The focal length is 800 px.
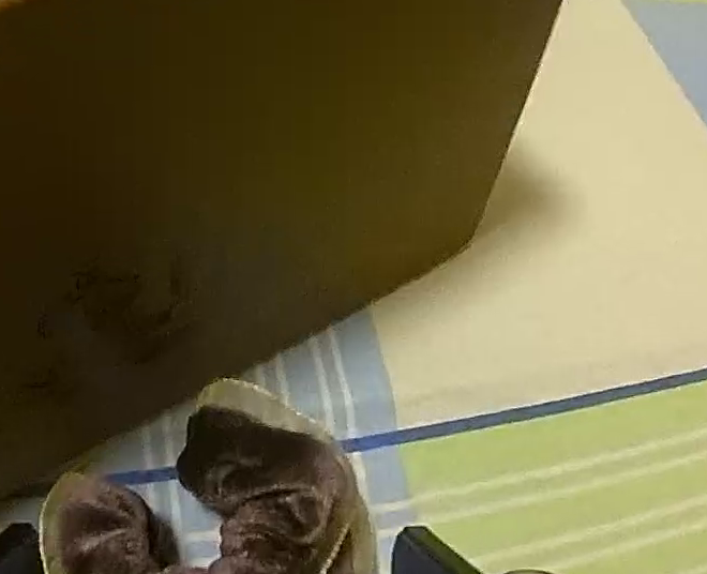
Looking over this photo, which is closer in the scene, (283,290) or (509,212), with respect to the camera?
(283,290)

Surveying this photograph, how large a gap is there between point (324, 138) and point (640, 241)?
136mm

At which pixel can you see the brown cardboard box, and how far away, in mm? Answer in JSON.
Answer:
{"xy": [34, 177], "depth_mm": 97}

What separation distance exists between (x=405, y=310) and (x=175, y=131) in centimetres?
10.8

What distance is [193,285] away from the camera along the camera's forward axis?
0.471 feet

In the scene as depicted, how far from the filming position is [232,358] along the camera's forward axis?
17.7 cm

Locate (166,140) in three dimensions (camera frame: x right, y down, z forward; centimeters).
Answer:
(-2.6, -2.1, 11.0)

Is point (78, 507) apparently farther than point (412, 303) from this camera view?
No

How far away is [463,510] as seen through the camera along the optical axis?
0.18 meters

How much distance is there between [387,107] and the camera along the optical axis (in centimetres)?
14.2

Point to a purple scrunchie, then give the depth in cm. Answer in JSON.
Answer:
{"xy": [223, 571], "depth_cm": 12.2}

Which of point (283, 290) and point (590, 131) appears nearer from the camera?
point (283, 290)

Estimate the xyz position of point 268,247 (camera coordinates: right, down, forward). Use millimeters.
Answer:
(-16, -7, 152)

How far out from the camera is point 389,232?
181mm

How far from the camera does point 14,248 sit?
0.10 metres

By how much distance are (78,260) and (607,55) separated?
23.9 cm

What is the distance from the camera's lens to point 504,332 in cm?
20.7

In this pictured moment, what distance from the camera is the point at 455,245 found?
0.701ft

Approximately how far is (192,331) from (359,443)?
5.2 cm
